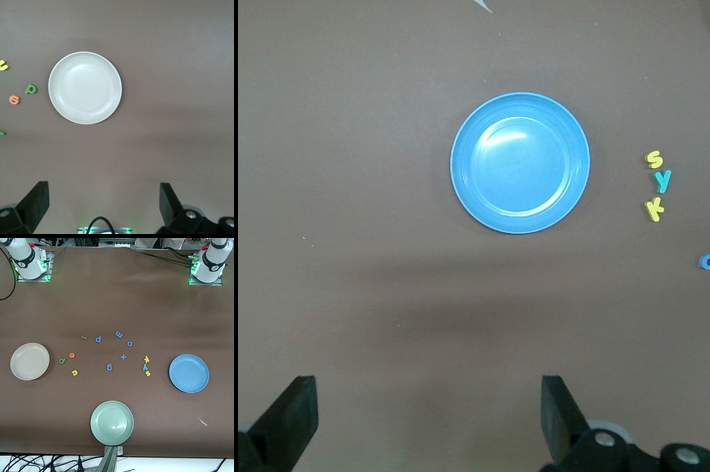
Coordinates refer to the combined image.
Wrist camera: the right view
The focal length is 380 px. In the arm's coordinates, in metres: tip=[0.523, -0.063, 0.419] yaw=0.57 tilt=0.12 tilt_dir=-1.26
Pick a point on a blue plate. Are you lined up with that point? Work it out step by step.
Blue plate: at (522, 162)
Where the gripper would land: (456, 224)
Gap right in the picture ≈ 0.097 m
Gap up in the picture ≈ 0.090 m
Picture right, in the arm's axes = (cos(yaw), sin(yaw)) = (cos(0.57), sin(0.57)) = (0.842, 0.540)
Picture up, in the arm's axes = (-sin(yaw), cos(yaw)) = (-0.540, 0.842)
Move = gap right · picture right + gap up · picture up = 0.097 · (0.842, 0.540) + 0.090 · (-0.540, 0.842) = (0.033, 0.128) m
Goal = tip + move = (0.523, -0.063) + (0.033, 0.128) = (0.556, 0.065) m
Distance to move = √(0.033² + 0.128²) = 0.132 m
Lined up (within 0.02 m)? 0.132 ≥ 0.02, so no
